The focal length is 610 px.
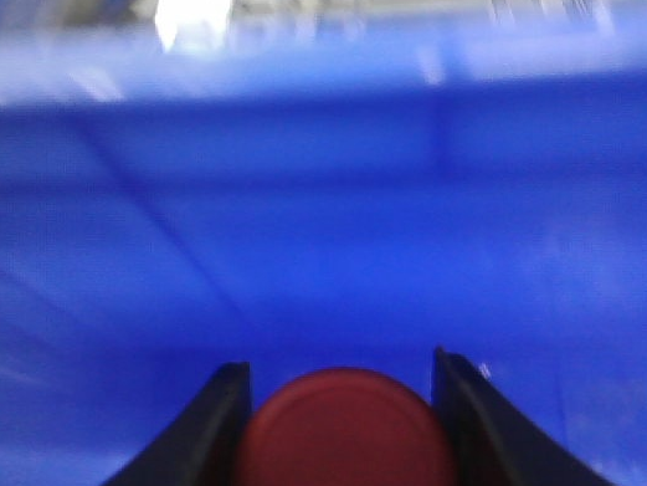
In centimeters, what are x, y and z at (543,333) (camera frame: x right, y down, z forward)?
(8.1, 3.4, 22.7)

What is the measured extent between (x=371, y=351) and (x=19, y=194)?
0.143 metres

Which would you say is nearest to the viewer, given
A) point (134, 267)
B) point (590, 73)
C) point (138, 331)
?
point (590, 73)

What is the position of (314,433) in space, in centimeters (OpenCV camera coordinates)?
(-0.1, 3.0, 9.7)

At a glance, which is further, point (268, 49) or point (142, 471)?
point (268, 49)

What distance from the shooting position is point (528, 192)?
14.2cm

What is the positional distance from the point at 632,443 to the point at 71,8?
1.253 feet

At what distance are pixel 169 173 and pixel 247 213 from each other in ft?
0.076

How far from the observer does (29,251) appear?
7.25 inches

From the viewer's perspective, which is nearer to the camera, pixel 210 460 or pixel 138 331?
pixel 210 460

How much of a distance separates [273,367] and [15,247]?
10.9cm

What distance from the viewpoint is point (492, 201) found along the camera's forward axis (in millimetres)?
147

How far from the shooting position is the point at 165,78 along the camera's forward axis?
117mm

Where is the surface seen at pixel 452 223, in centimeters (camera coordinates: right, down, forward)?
(3.3, -0.5, 15.6)

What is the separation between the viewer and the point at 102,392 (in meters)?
0.255

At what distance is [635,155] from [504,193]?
28mm

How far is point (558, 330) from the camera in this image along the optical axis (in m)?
0.223

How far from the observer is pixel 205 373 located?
9.97 inches

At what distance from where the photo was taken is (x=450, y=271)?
0.182 meters

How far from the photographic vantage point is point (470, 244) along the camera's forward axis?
16.6 cm

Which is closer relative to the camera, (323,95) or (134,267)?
(323,95)

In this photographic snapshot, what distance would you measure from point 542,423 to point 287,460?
0.527ft

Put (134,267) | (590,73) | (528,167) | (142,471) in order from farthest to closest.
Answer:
(134,267) > (528,167) > (590,73) > (142,471)
